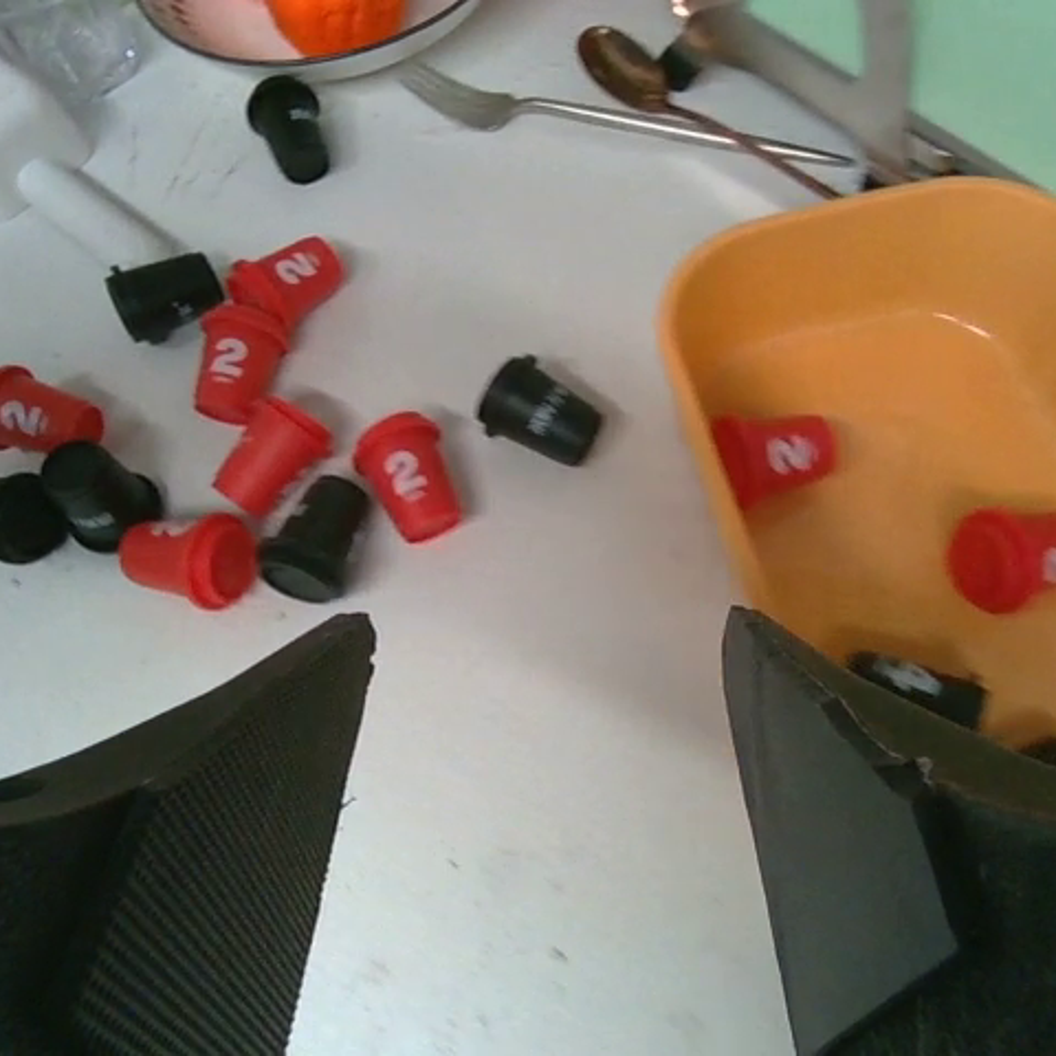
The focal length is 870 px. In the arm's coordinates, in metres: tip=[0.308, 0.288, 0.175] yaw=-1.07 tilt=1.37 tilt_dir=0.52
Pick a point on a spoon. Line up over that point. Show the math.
Spoon: at (617, 60)
Where the gripper would land: (579, 810)
Offset right in the image ≈ 0.026 m
Offset up in the image ≈ 0.344 m
Image right, in the arm's axes = (cos(yaw), sin(yaw)) = (cos(-1.07), sin(-1.07)) = (0.480, -0.877)
Image up, in the arm's axes = (-sin(yaw), cos(yaw)) = (0.877, 0.480)
Move = offset right × image right + offset up × image up = 0.026 × (0.480, -0.877) + 0.344 × (0.877, 0.480) = (0.314, 0.142) m
New position = tip + move = (0.308, 0.288) + (0.314, 0.142) = (0.622, 0.430) m
Length of the move = √(0.314² + 0.142²) = 0.345 m
Lined up already (within 0.02 m)? 0.345 ≥ 0.02, so no
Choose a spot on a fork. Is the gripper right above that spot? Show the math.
Fork: at (476, 108)
Where the gripper would land: (579, 810)
Offset right in the image ≈ -0.044 m
Offset up in the image ≈ 0.336 m
Image right, in the arm's axes = (cos(yaw), sin(yaw)) = (cos(-1.07), sin(-1.07)) = (0.480, -0.877)
Image up, in the arm's axes = (-sin(yaw), cos(yaw)) = (0.877, 0.480)
Move = offset right × image right + offset up × image up = -0.044 × (0.480, -0.877) + 0.336 × (0.877, 0.480) = (0.274, 0.200) m
New position = tip + move = (0.308, 0.288) + (0.274, 0.200) = (0.582, 0.488) m
Length of the move = √(0.274² + 0.200²) = 0.339 m
Lined up (within 0.02 m)? 0.339 ≥ 0.02, so no
